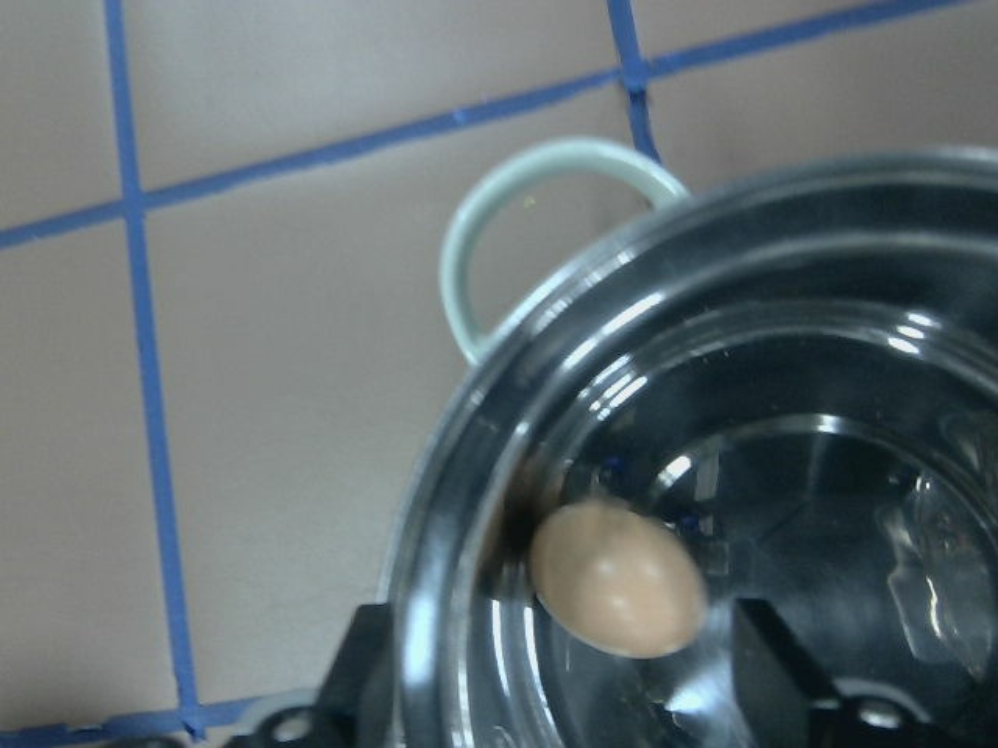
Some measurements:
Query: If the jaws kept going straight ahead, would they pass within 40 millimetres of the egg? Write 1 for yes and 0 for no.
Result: 1
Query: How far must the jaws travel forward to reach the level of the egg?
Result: about 64 millimetres
